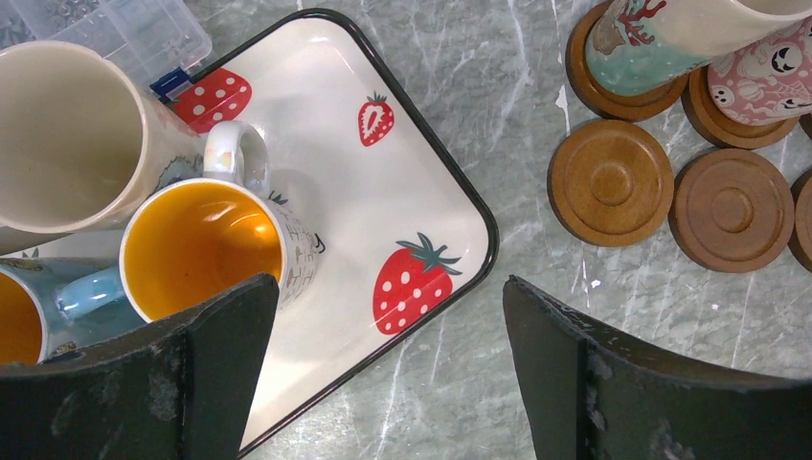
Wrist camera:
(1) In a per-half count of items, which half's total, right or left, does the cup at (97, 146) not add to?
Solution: right
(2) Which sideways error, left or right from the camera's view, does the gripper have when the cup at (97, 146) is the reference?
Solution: right
